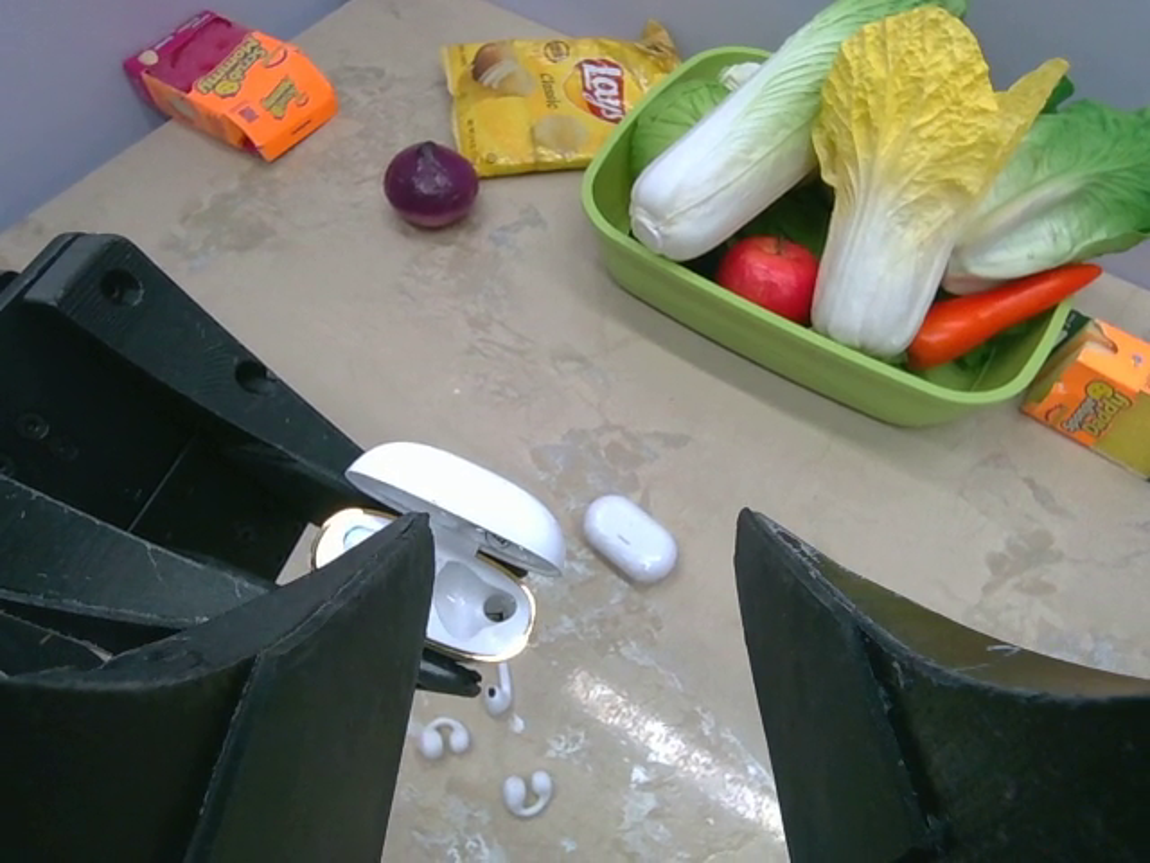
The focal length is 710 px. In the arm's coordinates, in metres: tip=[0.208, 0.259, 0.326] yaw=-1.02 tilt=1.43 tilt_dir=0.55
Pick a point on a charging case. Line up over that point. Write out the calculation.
Charging case: pixel (496, 538)
Where the gripper would land: (570, 753)
Offset right in the image ≈ -0.018 m
Offset up in the image ≈ 0.001 m
Image right, in the arm's axes = (cos(yaw), sin(yaw)) = (cos(-1.02), sin(-1.02)) = (0.523, -0.852)
Image up, in the arm's axes = (-sin(yaw), cos(yaw)) = (0.852, 0.523)
Move = offset right × image right + offset up × image up = -0.018 × (0.523, -0.852) + 0.001 × (0.852, 0.523) = (-0.009, 0.016) m
Target = tip + move = (0.208, 0.259) + (-0.009, 0.016) = (0.199, 0.275) m
Distance to move = √((-0.009)² + 0.016²) = 0.018 m
Lined up before the move (within 0.02 m)? 0.018 < 0.02, so yes
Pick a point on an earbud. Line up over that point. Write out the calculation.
Earbud: pixel (541, 781)
Where the gripper would land: (570, 753)
Offset right in the image ≈ -0.016 m
Offset up in the image ≈ -0.016 m
Image right, in the arm's axes = (cos(yaw), sin(yaw)) = (cos(-1.02), sin(-1.02)) = (0.523, -0.852)
Image up, in the arm's axes = (-sin(yaw), cos(yaw)) = (0.852, 0.523)
Move = offset right × image right + offset up × image up = -0.016 × (0.523, -0.852) + (-0.016) × (0.852, 0.523) = (-0.022, 0.005) m
Target = tip + move = (0.208, 0.259) + (-0.022, 0.005) = (0.186, 0.264) m
Distance to move = √((-0.022)² + 0.005²) = 0.023 m
Lined up before the move (within 0.02 m)? 0.023 ≥ 0.02, so no
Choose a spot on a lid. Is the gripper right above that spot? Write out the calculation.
Lid: pixel (414, 477)
Where the gripper would land: (570, 753)
Offset right in the image ≈ -0.036 m
Offset up in the image ≈ 0.009 m
Image right, in the arm's axes = (cos(yaw), sin(yaw)) = (cos(-1.02), sin(-1.02)) = (0.523, -0.852)
Image up, in the arm's axes = (-sin(yaw), cos(yaw)) = (0.852, 0.523)
Move = offset right × image right + offset up × image up = -0.036 × (0.523, -0.852) + 0.009 × (0.852, 0.523) = (-0.011, 0.035) m
Target = tip + move = (0.208, 0.259) + (-0.011, 0.035) = (0.197, 0.294) m
Distance to move = √((-0.011)² + 0.035²) = 0.037 m
Lined up (within 0.02 m)? 0.037 ≥ 0.02, so no
